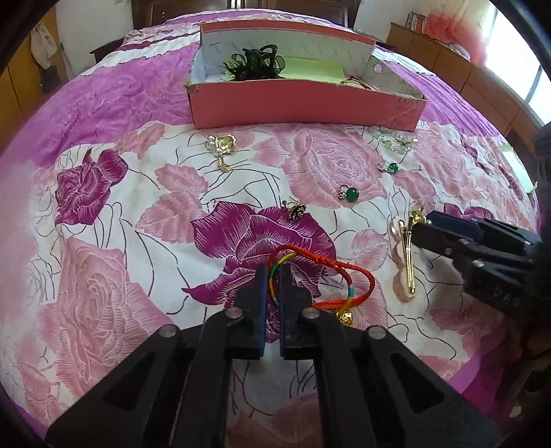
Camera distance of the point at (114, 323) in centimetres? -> 7.9
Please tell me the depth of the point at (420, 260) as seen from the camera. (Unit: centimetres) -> 12.3
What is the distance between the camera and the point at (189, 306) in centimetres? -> 9.5
